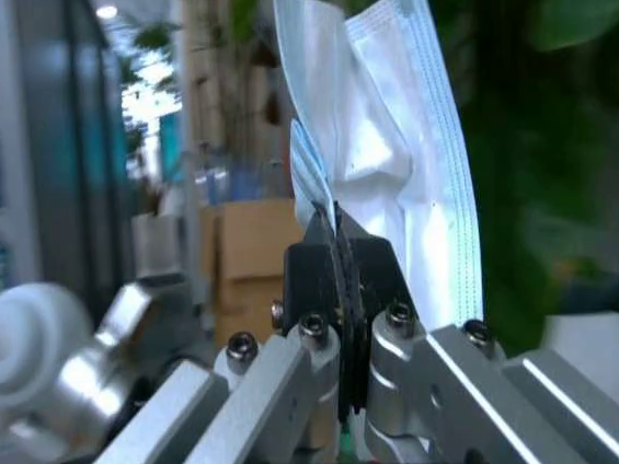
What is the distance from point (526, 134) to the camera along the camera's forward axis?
0.433 m

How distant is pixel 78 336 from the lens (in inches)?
13.82

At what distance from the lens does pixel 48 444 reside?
0.352 meters

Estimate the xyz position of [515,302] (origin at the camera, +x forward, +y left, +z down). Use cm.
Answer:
(40.5, -22.9, 5.9)

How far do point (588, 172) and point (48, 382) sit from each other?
1.880 ft

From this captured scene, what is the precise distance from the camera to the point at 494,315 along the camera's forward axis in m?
0.437

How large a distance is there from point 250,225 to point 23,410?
80.2 cm

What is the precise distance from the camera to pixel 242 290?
1.110m

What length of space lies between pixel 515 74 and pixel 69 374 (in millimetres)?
558

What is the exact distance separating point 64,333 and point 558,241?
50.0cm

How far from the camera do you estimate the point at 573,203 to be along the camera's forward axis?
15.01 inches

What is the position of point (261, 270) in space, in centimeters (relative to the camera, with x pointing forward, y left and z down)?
(110.4, 15.2, 9.0)

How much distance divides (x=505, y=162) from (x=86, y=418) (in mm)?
507

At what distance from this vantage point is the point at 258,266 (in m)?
1.104

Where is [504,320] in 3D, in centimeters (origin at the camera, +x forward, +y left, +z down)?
(42.4, -22.6, 7.7)

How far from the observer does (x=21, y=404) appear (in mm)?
325

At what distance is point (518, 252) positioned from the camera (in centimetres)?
39.9

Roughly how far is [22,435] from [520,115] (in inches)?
24.15
